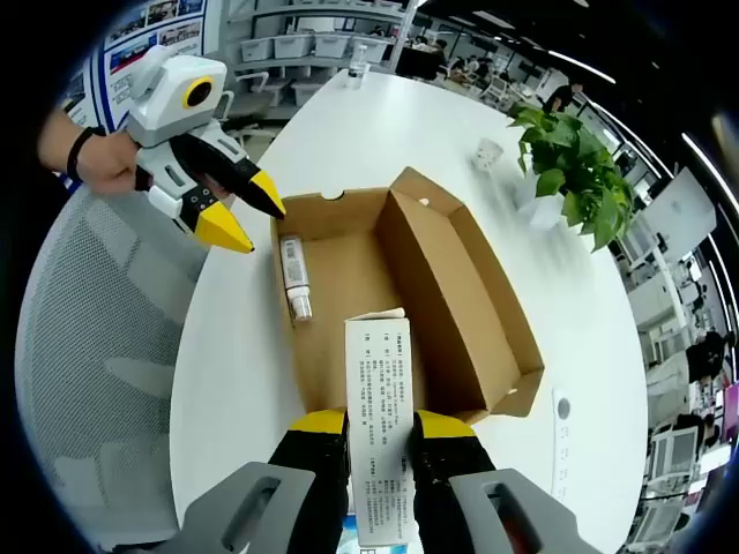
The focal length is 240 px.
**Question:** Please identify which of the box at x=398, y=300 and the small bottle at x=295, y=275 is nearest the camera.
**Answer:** the small bottle

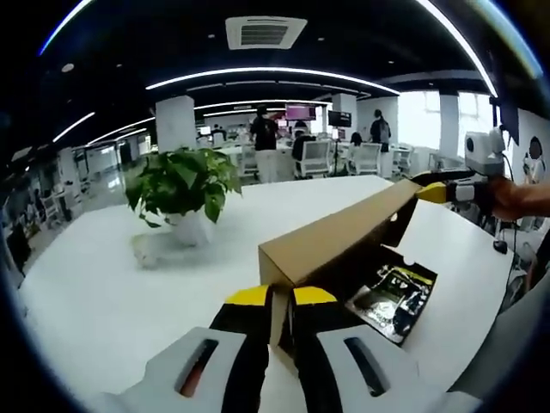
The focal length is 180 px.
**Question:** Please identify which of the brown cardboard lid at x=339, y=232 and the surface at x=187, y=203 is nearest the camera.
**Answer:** the brown cardboard lid at x=339, y=232

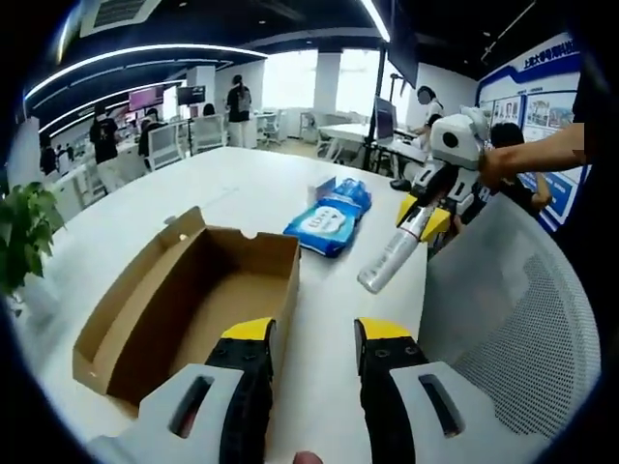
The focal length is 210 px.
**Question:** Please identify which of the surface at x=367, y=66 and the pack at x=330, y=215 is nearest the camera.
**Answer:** the pack at x=330, y=215

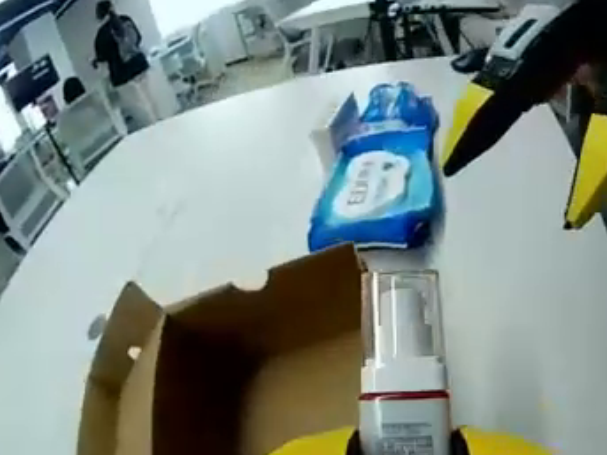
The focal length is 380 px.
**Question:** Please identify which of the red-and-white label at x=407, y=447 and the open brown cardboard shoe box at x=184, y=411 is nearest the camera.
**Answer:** the red-and-white label

